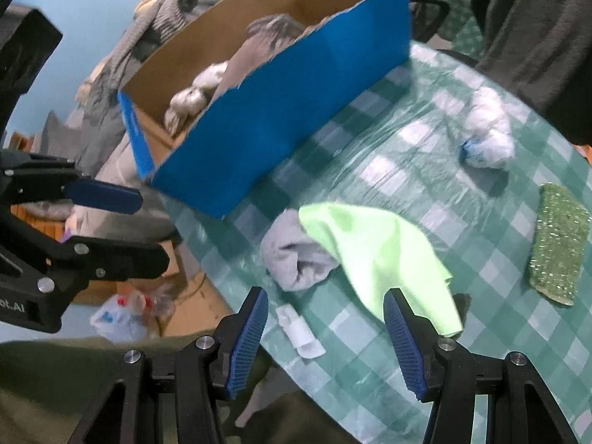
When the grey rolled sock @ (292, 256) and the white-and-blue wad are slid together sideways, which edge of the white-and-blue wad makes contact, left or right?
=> Left
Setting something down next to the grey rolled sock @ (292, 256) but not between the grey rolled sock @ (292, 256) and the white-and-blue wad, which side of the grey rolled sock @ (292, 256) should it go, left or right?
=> Left
